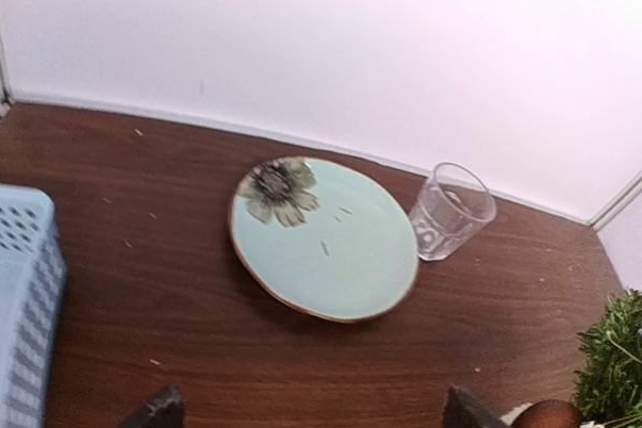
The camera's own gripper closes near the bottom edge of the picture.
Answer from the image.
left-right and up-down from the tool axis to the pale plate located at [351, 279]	right by 36 mm; down by 102 mm
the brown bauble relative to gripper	right by 123 mm; down by 64 mm; forward by 21 mm
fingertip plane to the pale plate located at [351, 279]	225 mm
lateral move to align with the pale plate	right by 36 mm
